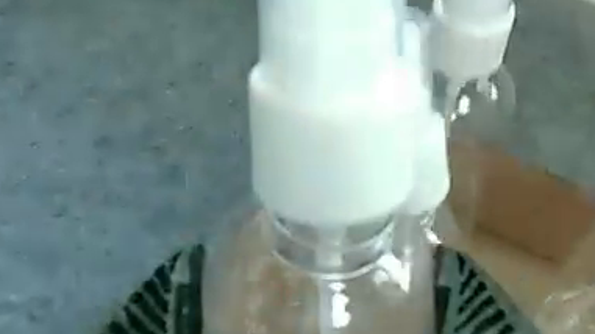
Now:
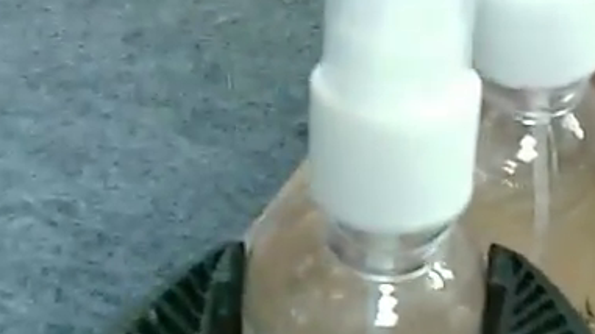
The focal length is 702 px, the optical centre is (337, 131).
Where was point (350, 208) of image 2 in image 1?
moved
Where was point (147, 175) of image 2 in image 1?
[116, 270]
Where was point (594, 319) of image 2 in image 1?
out of view
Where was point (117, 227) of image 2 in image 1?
[90, 318]
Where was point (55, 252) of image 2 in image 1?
out of view
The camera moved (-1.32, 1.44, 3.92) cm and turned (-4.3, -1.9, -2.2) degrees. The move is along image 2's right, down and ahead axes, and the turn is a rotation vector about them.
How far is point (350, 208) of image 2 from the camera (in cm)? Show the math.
In image 1: it moved, so can't triangulate
Depth ~ 8.9 cm
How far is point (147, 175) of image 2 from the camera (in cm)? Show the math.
In image 1: (116, 270)
Lens distortion: small
With the camera's turn undone = (116, 270) rotated by (4.3, 1.9, 2.2) degrees = (140, 207)
Parallax in y = 207 - 175 = 32 px
Pixels from centre = 207 - 131 = 76 px
Depth = (focal length * move down - pixels from centre * move ahead) / parallax = (702 * 1.44 - 76 * 3.92) / 32 = (1010.88 - 297.92) / 32 = 712.96 / 32 = 22.3 cm
